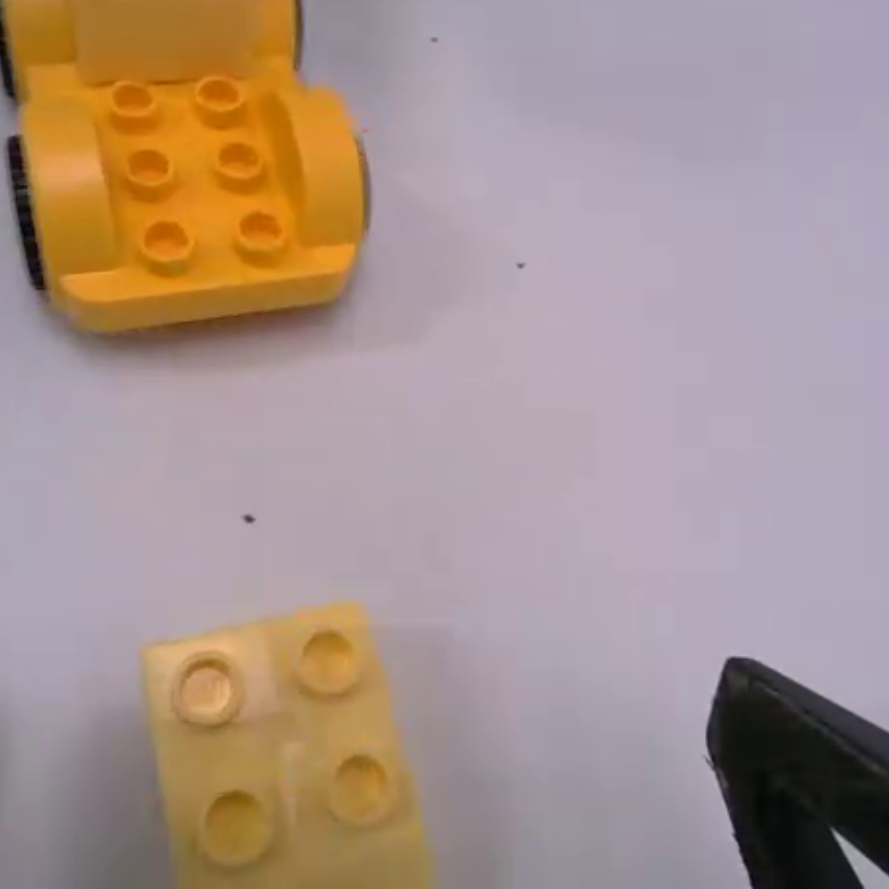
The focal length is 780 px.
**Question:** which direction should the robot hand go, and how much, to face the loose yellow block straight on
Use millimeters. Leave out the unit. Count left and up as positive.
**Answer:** (+6, -9)

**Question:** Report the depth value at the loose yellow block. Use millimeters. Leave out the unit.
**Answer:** 100

